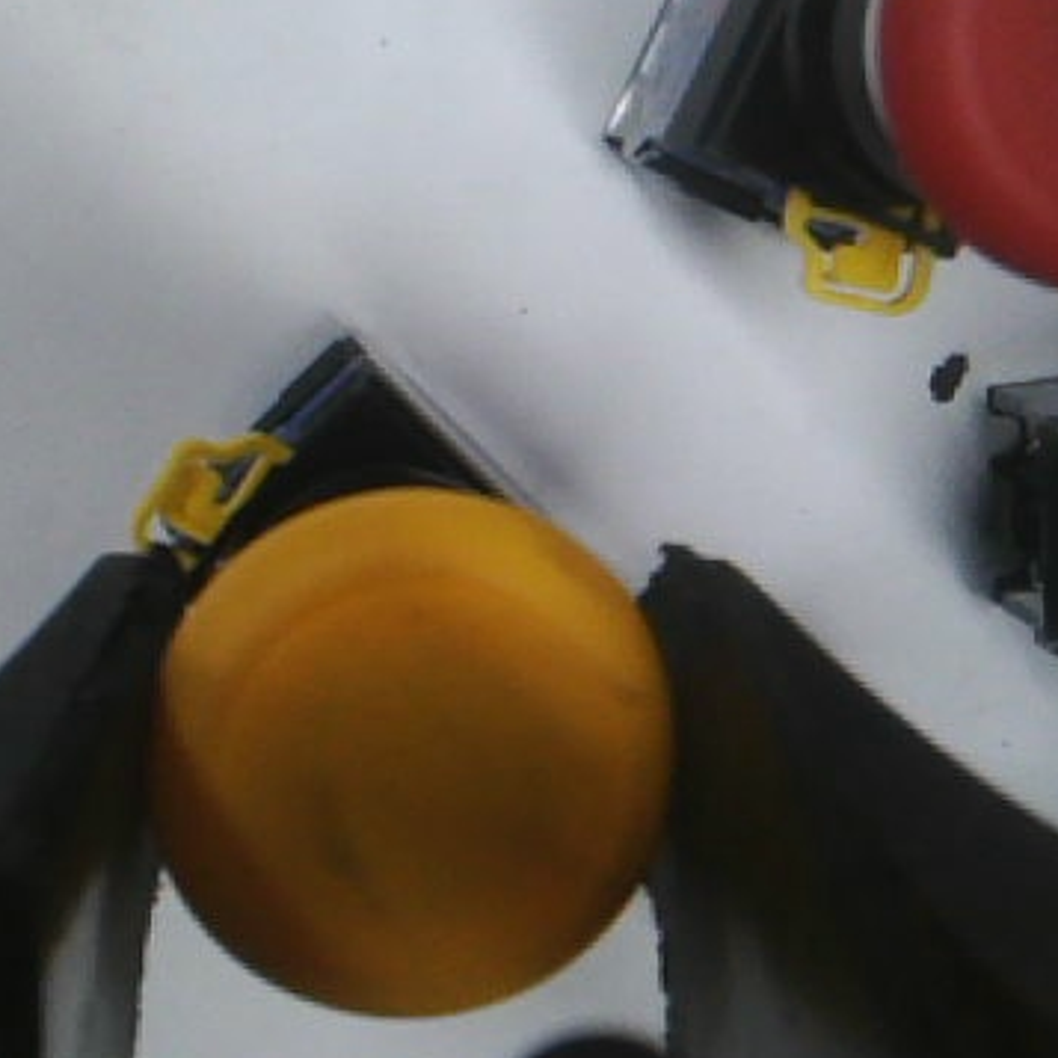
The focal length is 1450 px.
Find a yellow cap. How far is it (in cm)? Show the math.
Location: (413, 757)
Opposite edges: (413, 490), (413, 1015)
Apparent span = 1015 - 490 = 525 px
Real span ~ 3.8 cm
Distance = focal length * real span / apparent span = 1450 * 3.8 / 525 = 10.5 cm
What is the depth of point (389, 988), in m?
0.105
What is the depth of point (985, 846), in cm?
7.8
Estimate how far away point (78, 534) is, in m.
0.171
